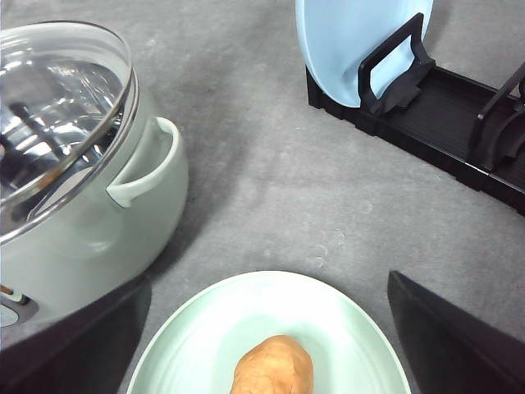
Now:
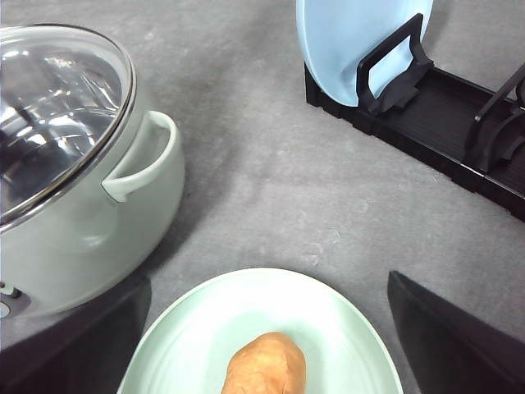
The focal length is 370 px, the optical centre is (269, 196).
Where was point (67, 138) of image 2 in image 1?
[72, 145]
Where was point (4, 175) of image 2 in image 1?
[11, 183]
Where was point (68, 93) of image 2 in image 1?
[72, 100]
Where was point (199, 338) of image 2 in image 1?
[206, 342]
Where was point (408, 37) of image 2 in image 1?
[408, 37]
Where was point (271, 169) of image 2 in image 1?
[274, 172]
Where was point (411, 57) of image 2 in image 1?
[412, 57]
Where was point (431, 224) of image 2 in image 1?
[436, 224]
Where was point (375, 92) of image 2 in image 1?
[377, 92]
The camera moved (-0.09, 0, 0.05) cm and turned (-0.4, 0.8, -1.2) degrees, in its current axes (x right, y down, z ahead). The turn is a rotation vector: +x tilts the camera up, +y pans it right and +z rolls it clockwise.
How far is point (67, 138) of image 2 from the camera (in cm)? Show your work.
Same point in image 1: (72, 145)
Lens distortion: small
Corrected for the turn = (72, 145) rotated by (0.4, -0.8, 1.2) degrees = (66, 138)
Disparity in x = 66 − 67 = -1 px, too small to triangulate
Depth by eye ≈ 39.1 cm
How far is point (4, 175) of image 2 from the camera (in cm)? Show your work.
Same point in image 1: (11, 183)
Lens distortion: small
Corrected for the turn = (11, 183) rotated by (0.4, -0.8, 1.2) degrees = (4, 175)
Disparity in x = 4 − 4 = 0 px, too small to triangulate
Depth by eye ≈ 37.6 cm
